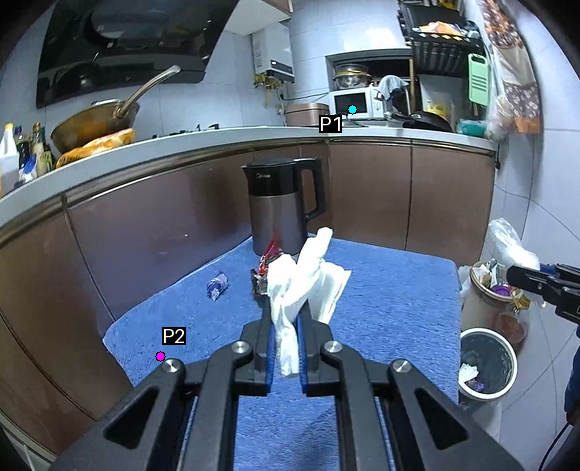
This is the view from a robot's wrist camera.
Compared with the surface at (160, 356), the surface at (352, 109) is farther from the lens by 115 cm.
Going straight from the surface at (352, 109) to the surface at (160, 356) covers 175 cm.
